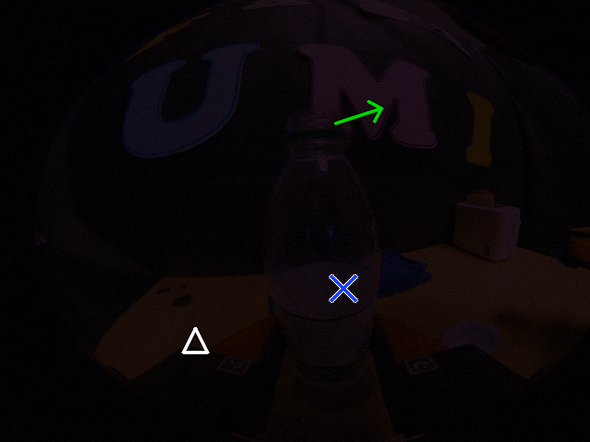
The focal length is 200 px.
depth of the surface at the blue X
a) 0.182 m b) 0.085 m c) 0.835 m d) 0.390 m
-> b) 0.085 m
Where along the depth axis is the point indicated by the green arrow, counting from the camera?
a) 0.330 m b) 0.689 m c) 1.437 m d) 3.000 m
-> a) 0.330 m
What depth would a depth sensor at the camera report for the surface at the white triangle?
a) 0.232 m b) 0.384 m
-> a) 0.232 m
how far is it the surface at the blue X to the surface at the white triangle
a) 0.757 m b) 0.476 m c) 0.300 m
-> c) 0.300 m
